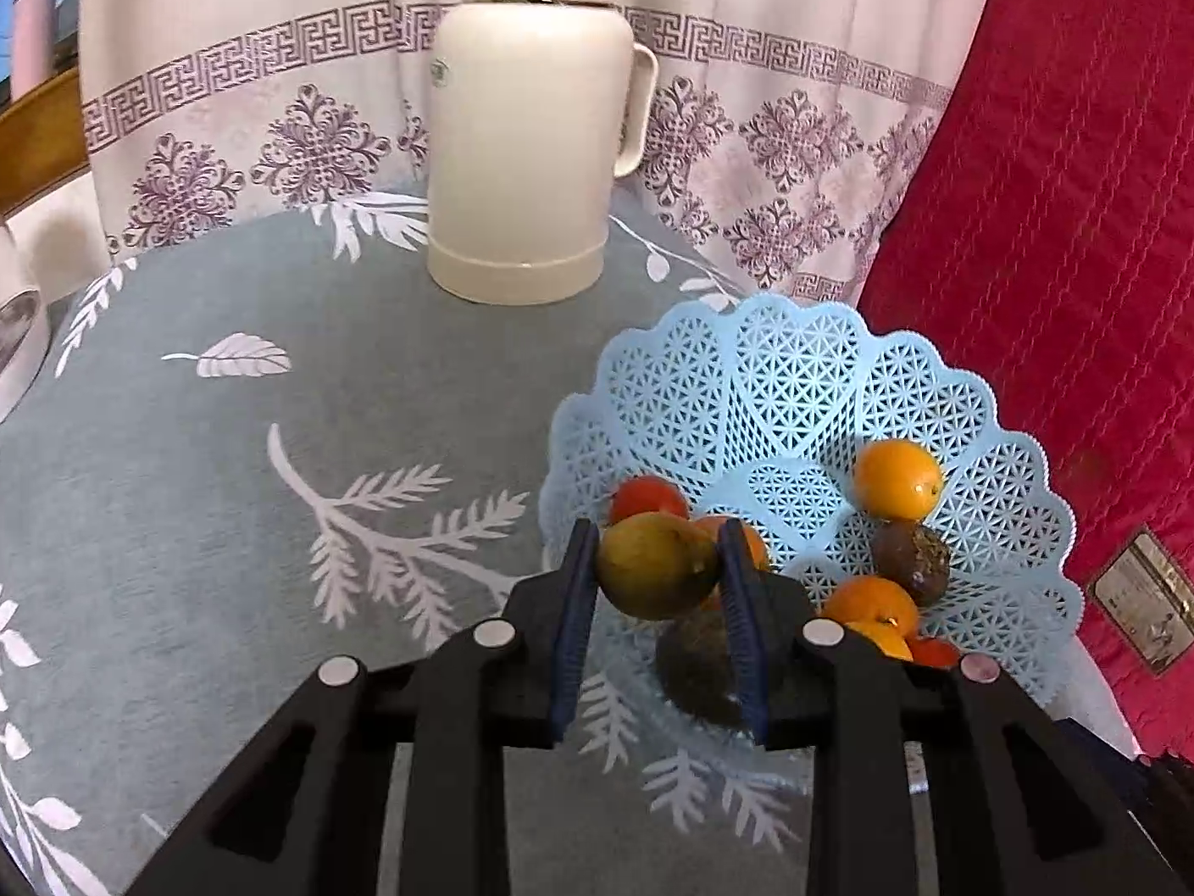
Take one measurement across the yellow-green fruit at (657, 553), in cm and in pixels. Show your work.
Real size: about 2.4 cm
Opposite edges: (657, 512), (657, 619)
Size in the image = 619 - 512 = 107 px
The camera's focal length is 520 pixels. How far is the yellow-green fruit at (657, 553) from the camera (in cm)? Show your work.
Distance = focal length * real size / size in the image = 520 * 2.4 / 107 = 11.7 cm
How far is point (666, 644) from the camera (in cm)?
13.4
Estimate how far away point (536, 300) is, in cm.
31.2
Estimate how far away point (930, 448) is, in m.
0.231
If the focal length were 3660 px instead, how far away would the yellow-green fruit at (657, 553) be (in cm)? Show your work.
Distance = focal length * real size / size in the image = 3660 * 2.4 / 107 = 82.1 cm
